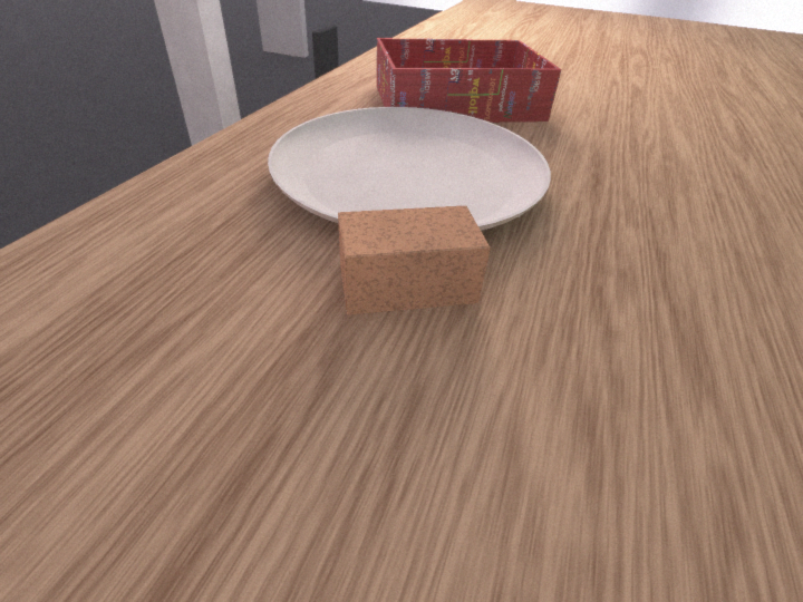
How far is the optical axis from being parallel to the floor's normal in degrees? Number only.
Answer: 49
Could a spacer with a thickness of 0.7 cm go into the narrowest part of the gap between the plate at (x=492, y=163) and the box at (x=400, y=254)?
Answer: nope
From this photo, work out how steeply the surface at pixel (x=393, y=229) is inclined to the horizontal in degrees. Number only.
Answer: 0
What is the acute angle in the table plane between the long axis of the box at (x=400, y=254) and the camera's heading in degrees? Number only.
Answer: 77
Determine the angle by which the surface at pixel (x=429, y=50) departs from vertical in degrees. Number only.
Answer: 0
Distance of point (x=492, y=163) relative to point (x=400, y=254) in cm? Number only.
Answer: 19.7
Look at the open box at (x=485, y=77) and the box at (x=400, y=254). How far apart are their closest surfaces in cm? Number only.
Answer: 22.3
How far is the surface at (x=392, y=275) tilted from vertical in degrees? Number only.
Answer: 0
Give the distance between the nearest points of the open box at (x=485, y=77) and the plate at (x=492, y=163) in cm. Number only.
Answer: 0.9
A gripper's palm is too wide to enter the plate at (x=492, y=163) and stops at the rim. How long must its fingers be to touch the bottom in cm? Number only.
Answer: 1.4
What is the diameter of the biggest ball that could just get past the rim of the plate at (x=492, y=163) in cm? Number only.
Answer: 20.5
